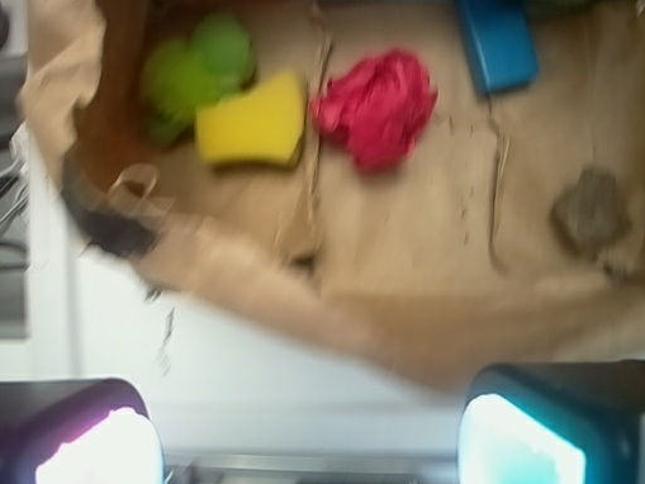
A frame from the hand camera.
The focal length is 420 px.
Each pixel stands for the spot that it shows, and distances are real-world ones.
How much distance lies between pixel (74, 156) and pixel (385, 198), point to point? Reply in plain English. Pixel (385, 198) lies at a distance from pixel (74, 156) of about 17.7 cm.
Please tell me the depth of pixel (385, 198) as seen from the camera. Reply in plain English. From the lens, pixel (385, 198) is about 25.0 cm away.
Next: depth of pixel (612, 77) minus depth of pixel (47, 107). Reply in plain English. The depth of pixel (612, 77) exceeds that of pixel (47, 107) by 11.7 cm.
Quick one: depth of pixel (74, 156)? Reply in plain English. The distance from the camera to pixel (74, 156) comes out to 10.7 cm.
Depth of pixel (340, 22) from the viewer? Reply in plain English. Pixel (340, 22) lies at roughly 25.5 cm from the camera.
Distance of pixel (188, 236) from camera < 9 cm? no
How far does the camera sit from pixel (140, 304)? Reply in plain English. From the viewpoint of this photo, pixel (140, 304) is 24.4 cm away.
